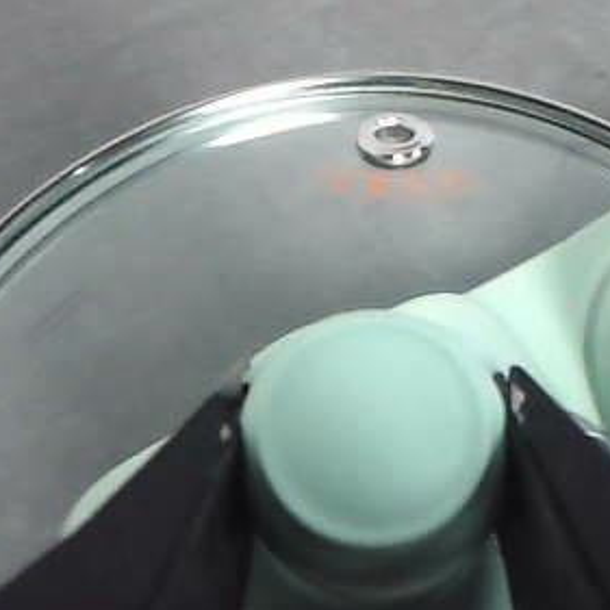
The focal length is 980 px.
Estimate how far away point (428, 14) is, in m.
0.537
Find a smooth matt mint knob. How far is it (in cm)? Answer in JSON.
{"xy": [370, 417], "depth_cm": 10.3}
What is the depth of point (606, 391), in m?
0.333
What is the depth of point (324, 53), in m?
0.519
